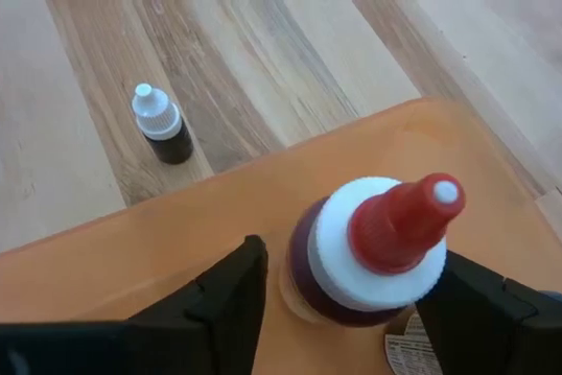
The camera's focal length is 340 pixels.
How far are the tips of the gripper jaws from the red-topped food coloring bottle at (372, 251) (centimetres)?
Distance from the claw tips to the red-topped food coloring bottle at (372, 251) is estimated at 4.8 centimetres.
